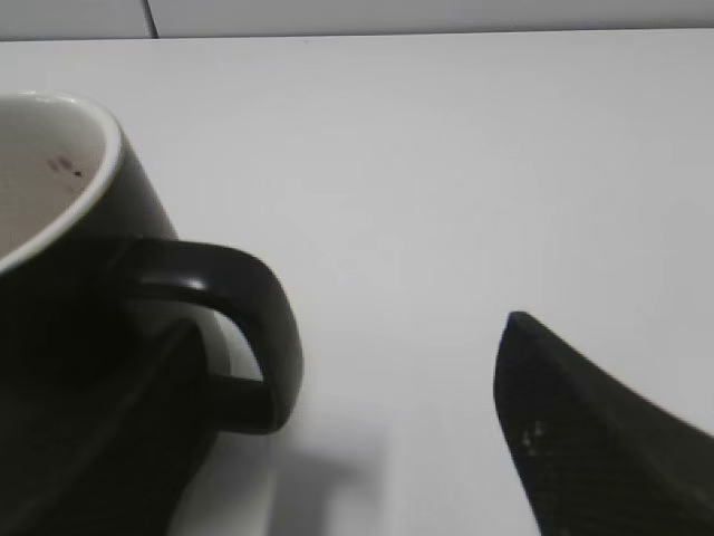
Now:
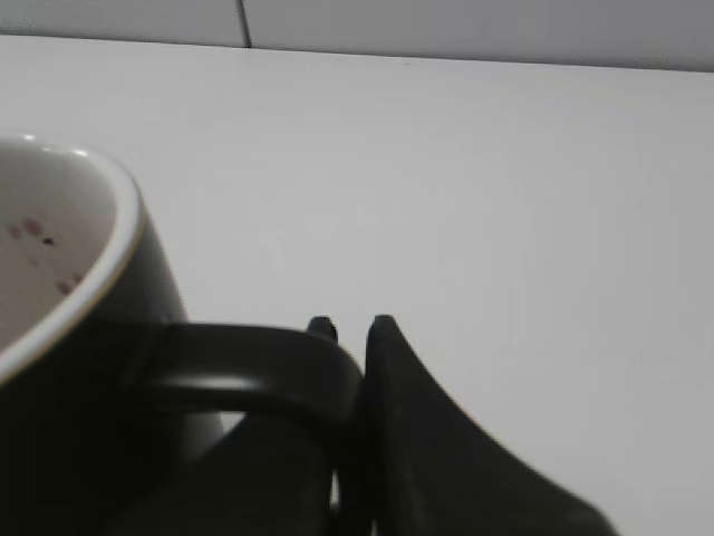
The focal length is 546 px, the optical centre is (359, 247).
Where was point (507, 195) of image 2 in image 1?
[401, 138]
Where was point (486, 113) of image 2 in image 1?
[378, 76]
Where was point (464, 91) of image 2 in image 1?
[357, 60]
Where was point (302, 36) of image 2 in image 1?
[206, 24]
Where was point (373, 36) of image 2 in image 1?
[271, 19]
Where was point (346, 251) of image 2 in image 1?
[277, 195]
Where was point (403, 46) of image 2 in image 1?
[299, 27]
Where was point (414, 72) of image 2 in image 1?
[312, 48]
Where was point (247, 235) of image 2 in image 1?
[188, 192]
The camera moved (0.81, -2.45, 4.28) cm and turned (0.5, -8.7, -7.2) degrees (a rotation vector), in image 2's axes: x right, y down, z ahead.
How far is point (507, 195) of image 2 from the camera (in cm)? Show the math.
In image 1: (401, 138)
Lens distortion: small
With the camera's turn undone = (401, 138) rotated by (-0.5, 8.7, 7.2) degrees = (499, 152)
Disparity in y = 152 - 195 = -43 px
Pixels from centre = 152 - 247 = -95 px
Depth = (focal length · move down - pixels from centre · move ahead) / disparity = (546 · (-2.45) - (-95) · 4.28) / (-43) = (-1337.7 - (-406.6)) / (-43) = -931.1 / (-43) = 21.7 cm
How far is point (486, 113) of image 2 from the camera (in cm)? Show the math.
In image 1: (378, 76)
Lens distortion: small
With the camera's turn undone = (378, 76) rotated by (-0.5, 8.7, 7.2) degrees = (483, 87)
Disparity in y = 87 - 113 = -26 px
Pixels from centre = 87 - 247 = -160 px
Depth = (focal length · move down - pixels from centre · move ahead) / disparity = (546 · (-2.45) - (-160) · 4.28) / (-26) = (-1337.7 - (-684.8)) / (-26) = -652.9 / (-26) = 25.1 cm
